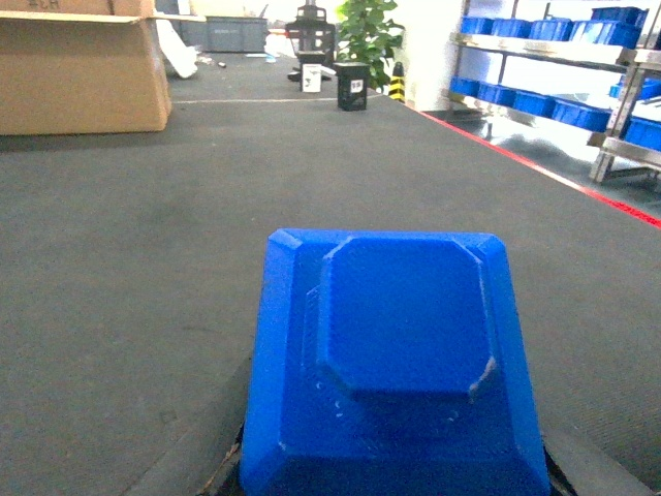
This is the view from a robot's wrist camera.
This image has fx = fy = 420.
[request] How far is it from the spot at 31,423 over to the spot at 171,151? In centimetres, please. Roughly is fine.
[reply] ~70 cm.
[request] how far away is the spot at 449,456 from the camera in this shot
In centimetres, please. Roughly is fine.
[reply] ~6 cm.
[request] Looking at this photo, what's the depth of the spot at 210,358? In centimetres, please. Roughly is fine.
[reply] ~38 cm.
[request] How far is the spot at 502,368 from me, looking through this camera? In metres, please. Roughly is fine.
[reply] ~0.06 m.
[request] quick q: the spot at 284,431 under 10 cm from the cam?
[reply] Yes.
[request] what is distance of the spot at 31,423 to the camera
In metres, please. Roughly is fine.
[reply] ~0.32 m.
